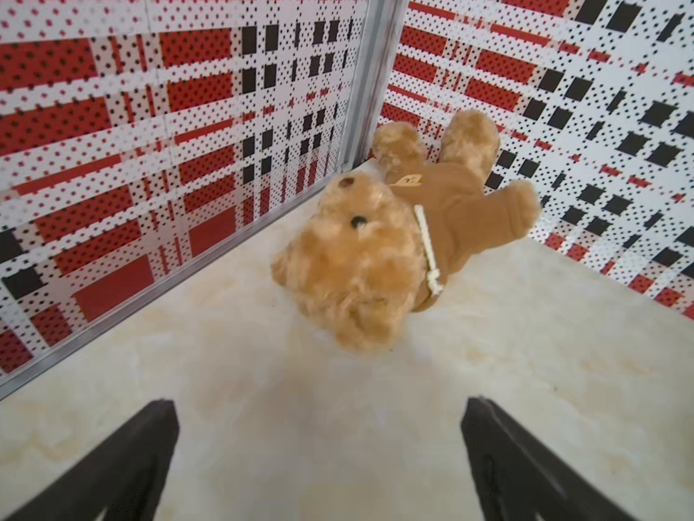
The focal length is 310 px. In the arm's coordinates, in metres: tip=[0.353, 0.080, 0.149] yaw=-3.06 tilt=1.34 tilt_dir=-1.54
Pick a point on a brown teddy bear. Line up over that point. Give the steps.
Brown teddy bear: pixel (394, 234)
Spot straight below the gripper: (276, 519)
Error right in the picture ≈ 0.068 m
Error up in the picture ≈ 0.144 m
Picture right, in the arm's axes = (cos(yaw), sin(yaw)) = (cos(-3.06), sin(-3.06)) = (-0.997, -0.082)
Picture up, in the arm's axes = (-sin(yaw), cos(yaw)) = (0.082, -0.997)
Move = error right × picture right + error up × picture up = 0.068 × (-0.997, -0.082) + 0.144 × (0.082, -0.997) = (-0.056, -0.149) m
Goal = tip + move = (0.353, 0.080) + (-0.056, -0.149) = (0.297, -0.069) m
Length of the move = √((-0.056)² + (-0.149)²) = 0.159 m
Lined up before the move (within 0.02 m)? 0.159 ≥ 0.02, so no
